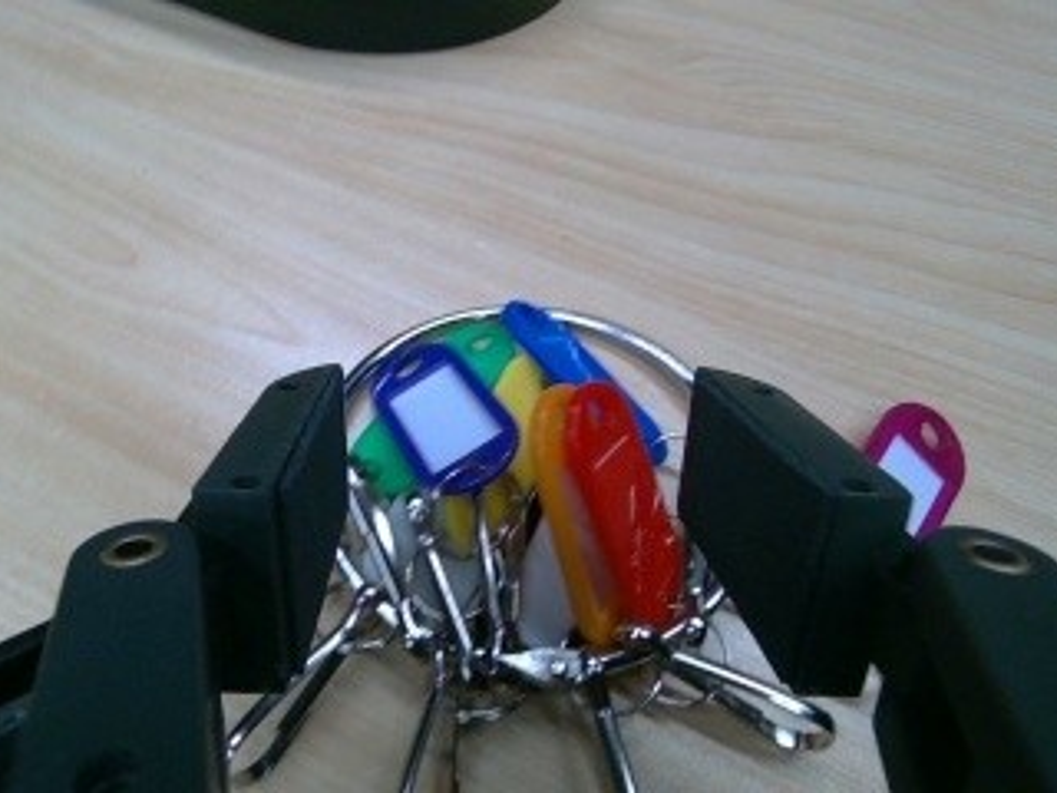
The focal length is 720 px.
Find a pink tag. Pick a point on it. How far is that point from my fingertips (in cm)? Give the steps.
Where the fingertips would meet: pixel (514, 438), depth ≈ 11.2 cm
Pink tag: pixel (919, 464), depth ≈ 14.8 cm
Forward = object depth - fingertip depth = 14.8 - 11.2 = 3.6 cm
Right of the fingertips ≈ 8.7 cm
Down from the fingertips ≈ 0.8 cm
Straight-line distance = √(forward² + right² + down²) = √(3.6² + 8.7² + 0.8²) = 9.4 cm
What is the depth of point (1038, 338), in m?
0.17
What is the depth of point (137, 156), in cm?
19.6
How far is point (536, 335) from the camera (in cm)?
15.4
